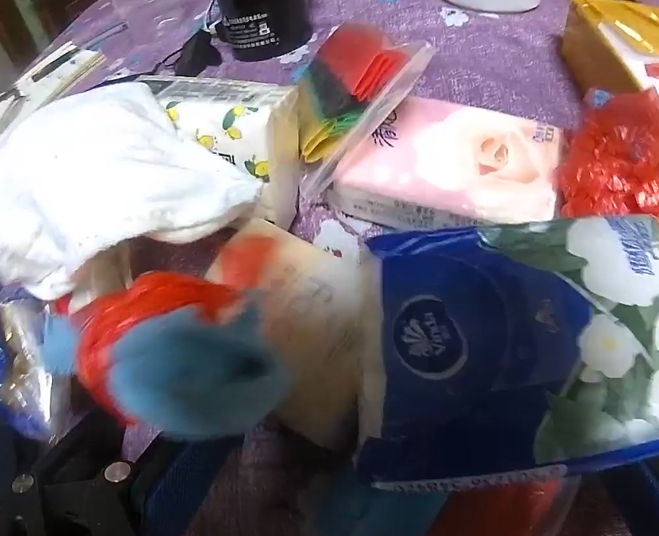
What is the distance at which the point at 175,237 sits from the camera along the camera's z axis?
4.01 inches

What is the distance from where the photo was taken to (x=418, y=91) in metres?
0.19

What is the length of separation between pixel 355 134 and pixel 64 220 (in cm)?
9.8

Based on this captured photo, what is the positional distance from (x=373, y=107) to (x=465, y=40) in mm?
139

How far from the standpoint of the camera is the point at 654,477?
0.169 feet

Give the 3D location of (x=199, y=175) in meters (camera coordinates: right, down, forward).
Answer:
(-0.037, -0.025, 0.105)

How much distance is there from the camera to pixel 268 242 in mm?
118

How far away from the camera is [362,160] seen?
13.1 centimetres

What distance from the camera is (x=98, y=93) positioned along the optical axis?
115 mm

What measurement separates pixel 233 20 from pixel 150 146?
0.555 feet

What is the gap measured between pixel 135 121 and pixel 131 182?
2.4 centimetres

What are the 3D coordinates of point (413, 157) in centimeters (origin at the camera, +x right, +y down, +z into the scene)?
(2.7, -3.7, 12.8)

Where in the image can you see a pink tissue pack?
[460,163]

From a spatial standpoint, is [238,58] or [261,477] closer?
[261,477]

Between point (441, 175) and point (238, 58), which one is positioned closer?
point (441, 175)

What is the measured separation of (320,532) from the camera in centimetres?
9.5

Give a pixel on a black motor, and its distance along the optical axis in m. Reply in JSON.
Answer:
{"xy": [261, 13], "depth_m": 0.215}

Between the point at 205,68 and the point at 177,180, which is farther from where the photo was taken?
the point at 205,68

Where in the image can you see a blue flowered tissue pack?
(530,346)

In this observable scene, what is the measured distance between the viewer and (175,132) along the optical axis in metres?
0.11
